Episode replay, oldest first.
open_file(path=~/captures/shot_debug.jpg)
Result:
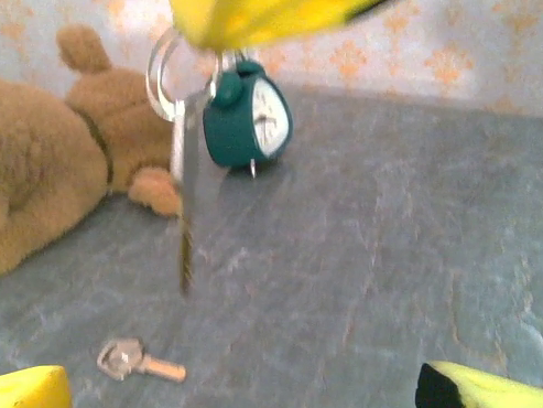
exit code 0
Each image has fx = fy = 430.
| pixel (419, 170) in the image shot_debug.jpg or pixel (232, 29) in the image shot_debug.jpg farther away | pixel (419, 170) in the image shot_debug.jpg |
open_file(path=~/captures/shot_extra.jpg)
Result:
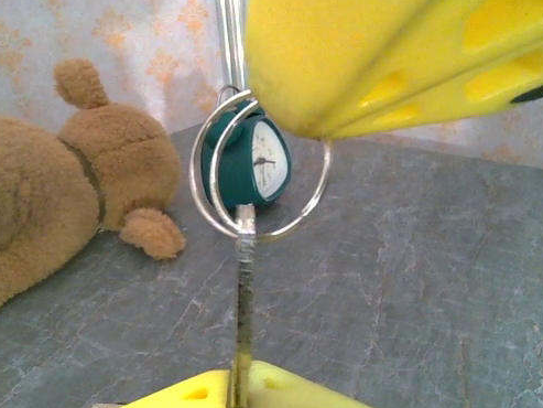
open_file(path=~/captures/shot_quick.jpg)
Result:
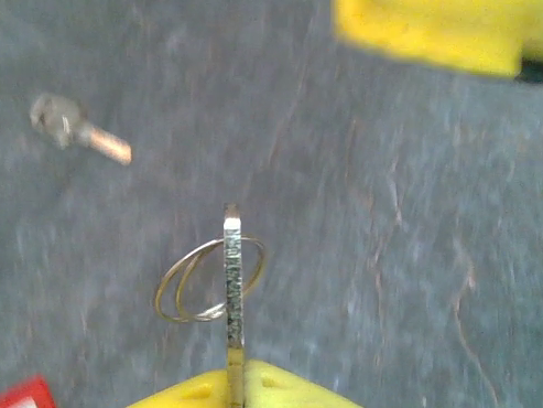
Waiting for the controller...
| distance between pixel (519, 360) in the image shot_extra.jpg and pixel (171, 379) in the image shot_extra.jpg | 19.1 cm |
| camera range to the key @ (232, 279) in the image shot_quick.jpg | 6.3 cm |
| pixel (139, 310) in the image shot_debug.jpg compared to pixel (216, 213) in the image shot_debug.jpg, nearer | pixel (139, 310) in the image shot_debug.jpg |
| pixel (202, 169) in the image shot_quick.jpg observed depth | 24.6 cm |
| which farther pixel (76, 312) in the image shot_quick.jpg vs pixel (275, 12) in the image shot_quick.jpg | pixel (275, 12) in the image shot_quick.jpg |
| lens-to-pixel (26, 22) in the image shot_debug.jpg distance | 49.3 cm |
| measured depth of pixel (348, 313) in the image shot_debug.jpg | 25.0 cm |
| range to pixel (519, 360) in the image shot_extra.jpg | 24.0 cm |
